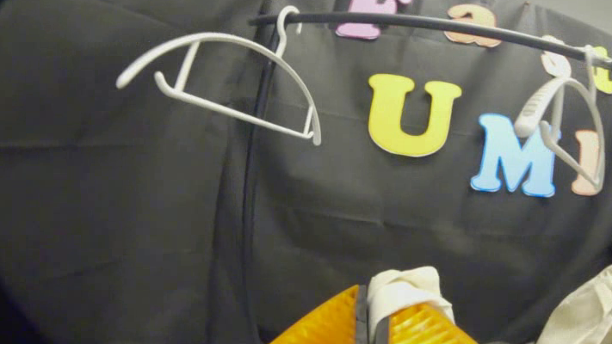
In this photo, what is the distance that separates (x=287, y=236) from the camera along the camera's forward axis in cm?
94.9

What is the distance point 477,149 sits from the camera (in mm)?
782

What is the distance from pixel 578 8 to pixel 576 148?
7.901 feet

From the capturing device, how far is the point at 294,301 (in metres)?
0.968

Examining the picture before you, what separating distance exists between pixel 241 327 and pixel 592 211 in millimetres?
1536

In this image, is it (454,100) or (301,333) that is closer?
(301,333)

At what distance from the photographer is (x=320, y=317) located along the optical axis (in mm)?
107

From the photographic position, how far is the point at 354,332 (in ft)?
0.304

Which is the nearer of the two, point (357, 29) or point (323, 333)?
point (323, 333)

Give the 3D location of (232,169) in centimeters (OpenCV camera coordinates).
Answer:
(-27.0, -0.5, 98.5)

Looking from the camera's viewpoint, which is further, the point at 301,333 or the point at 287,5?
the point at 287,5

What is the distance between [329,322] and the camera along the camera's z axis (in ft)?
0.336

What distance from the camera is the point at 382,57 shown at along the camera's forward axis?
91.9 centimetres

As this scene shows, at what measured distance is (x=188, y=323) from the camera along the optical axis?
0.871 m

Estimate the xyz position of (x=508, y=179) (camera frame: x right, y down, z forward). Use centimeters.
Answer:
(65.5, 4.2, 72.6)

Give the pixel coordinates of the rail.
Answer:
(475,30)

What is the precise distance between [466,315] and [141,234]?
1.119 m

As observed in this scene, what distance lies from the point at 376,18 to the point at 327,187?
67.5 cm
